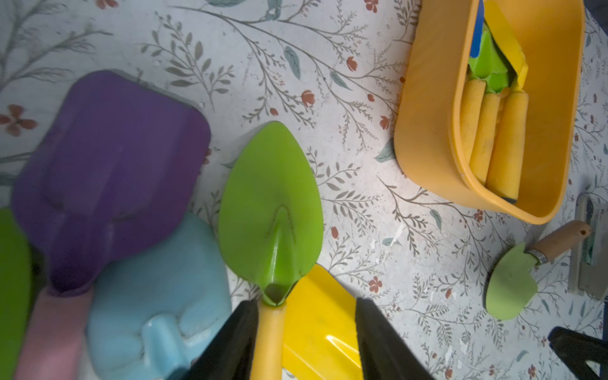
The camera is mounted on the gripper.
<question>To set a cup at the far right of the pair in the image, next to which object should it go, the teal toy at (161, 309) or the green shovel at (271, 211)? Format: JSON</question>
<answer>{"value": "the green shovel"}</answer>
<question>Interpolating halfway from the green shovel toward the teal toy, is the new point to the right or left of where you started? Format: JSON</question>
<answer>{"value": "left"}</answer>
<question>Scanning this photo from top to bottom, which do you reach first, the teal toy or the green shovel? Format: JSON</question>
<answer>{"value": "the green shovel"}</answer>
